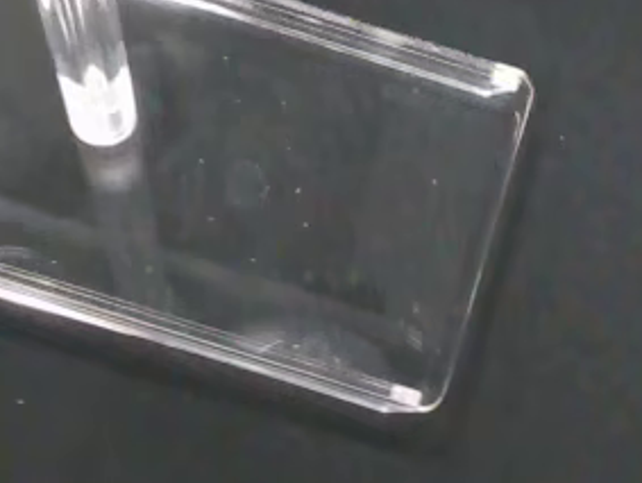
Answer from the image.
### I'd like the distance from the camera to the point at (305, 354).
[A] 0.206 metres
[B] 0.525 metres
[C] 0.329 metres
C

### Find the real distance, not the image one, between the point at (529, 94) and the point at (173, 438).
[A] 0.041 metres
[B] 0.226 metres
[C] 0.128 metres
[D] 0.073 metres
C

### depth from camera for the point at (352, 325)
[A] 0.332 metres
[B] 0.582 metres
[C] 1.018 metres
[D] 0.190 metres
A

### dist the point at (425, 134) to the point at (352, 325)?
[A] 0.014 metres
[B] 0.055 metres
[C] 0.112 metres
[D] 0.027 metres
B

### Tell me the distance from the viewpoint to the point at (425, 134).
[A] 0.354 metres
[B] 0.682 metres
A

